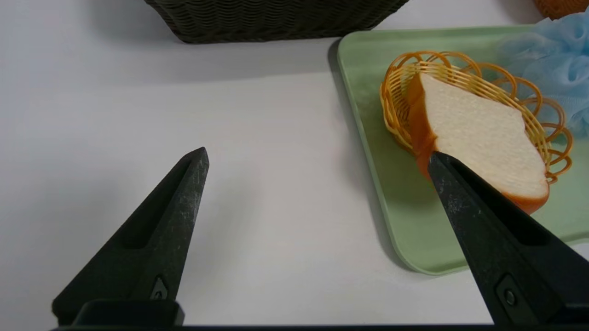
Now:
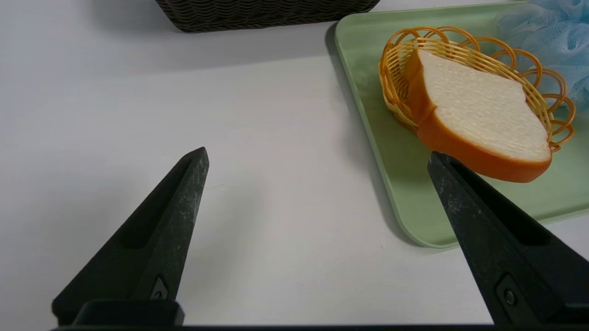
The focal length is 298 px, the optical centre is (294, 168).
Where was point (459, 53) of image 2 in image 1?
[460, 77]
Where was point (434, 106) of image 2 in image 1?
[434, 136]
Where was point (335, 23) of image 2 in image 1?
[338, 39]
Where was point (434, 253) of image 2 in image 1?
[428, 279]
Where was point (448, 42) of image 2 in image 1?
[450, 67]
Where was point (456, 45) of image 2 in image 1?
[458, 70]
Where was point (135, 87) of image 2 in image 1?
[134, 98]
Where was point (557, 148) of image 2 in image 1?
[554, 179]
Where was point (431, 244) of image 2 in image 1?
[426, 271]
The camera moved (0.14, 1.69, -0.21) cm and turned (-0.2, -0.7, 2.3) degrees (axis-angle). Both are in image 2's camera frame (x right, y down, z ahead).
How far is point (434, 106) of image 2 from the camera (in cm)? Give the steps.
In image 1: (434, 136)
Lens distortion: small
With the camera's turn undone = (434, 136) rotated by (0.2, 0.7, -2.3) degrees = (437, 129)
Disparity in y = 129 - 106 = 23 px
Pixels from centre = 129 - 168 = -39 px
Depth = (focal length * move down - pixels from centre * move ahead) / disparity = (298 * 1.69 - (-39) * (-0.21)) / 23 = (503.62 - 8.19) / 23 = 495.43 / 23 = 21.5 cm
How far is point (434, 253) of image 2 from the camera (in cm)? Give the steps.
In image 1: (428, 279)
Lens distortion: small
With the camera's turn undone = (428, 279) rotated by (0.2, 0.7, -2.3) degrees = (437, 273)
Disparity in y = 273 - 253 = 20 px
Pixels from centre = 273 - 168 = 105 px
Depth = (focal length * move down - pixels from centre * move ahead) / disparity = (298 * 1.69 - 105 * (-0.21)) / 20 = (503.62 - (-22.05)) / 20 = 525.67 / 20 = 26.3 cm
